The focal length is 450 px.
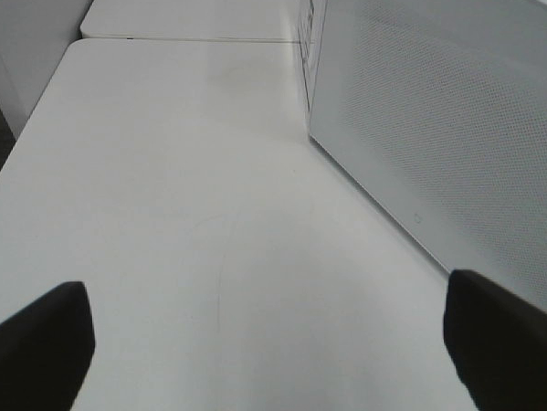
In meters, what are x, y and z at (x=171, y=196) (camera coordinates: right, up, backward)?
(-0.105, 0.009, -0.459)

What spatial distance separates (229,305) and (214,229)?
0.082 metres

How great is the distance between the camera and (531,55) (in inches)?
10.58

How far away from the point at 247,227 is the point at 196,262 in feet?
0.199

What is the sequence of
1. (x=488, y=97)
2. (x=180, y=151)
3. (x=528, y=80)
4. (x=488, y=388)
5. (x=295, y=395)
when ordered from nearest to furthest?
(x=488, y=388), (x=528, y=80), (x=488, y=97), (x=295, y=395), (x=180, y=151)

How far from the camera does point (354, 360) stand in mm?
355

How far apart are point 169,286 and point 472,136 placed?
26.9 cm

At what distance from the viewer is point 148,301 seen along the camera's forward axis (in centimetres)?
38.1

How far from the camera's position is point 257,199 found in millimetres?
460

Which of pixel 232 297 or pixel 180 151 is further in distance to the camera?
pixel 180 151

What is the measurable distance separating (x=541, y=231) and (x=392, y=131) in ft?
0.476

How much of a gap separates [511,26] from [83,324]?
0.283 m

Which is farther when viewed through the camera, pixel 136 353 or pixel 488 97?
pixel 136 353

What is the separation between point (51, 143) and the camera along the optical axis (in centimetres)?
50.4

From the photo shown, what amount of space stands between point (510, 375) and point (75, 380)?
0.098 meters

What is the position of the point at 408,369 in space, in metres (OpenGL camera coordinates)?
(0.102, -0.124, -0.353)

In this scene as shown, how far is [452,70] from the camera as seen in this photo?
322 millimetres

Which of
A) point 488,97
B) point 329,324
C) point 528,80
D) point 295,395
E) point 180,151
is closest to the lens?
point 528,80

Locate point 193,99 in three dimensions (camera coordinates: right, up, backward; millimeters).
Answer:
(-102, 136, -568)

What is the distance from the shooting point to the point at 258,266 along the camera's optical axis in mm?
408

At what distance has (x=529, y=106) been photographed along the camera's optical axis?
11.11 inches

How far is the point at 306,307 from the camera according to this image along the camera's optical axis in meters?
0.383

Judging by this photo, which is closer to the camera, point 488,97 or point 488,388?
point 488,388
